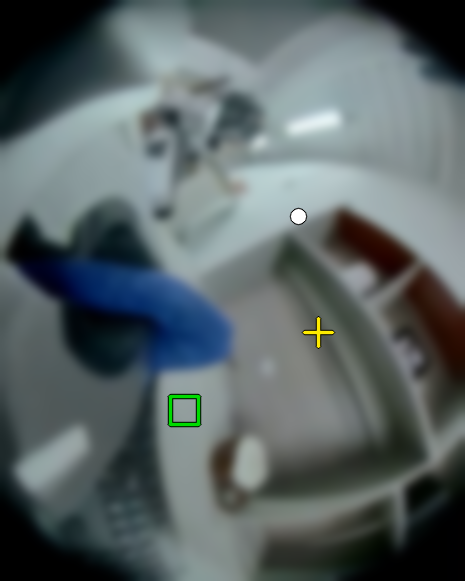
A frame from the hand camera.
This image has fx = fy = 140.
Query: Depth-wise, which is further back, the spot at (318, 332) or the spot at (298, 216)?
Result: The spot at (298, 216).
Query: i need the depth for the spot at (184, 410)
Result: 6.7 inches.
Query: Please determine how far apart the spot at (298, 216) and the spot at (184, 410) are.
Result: 38.0 inches.
